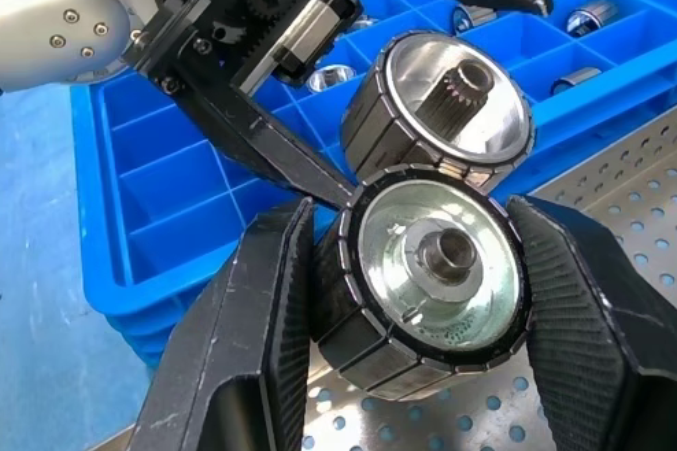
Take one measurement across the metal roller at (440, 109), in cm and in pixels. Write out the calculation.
Physical size ≈ 3.8 cm
Opposite edges: (353, 100), (533, 120)
Apparent size = √((533 − 353)² + (120 − 100)²) = 181 px
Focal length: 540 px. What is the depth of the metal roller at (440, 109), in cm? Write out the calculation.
Depth = focal length × physical size / apparent size = 540 × 3.8 / 181 = 11.3 cm
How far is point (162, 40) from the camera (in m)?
0.134
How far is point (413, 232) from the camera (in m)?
0.086
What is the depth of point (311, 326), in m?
0.089
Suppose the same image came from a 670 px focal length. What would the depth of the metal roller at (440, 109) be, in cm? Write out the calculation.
Depth = focal length × physical size / apparent size = 670 × 3.8 / 181 = 14.1 cm
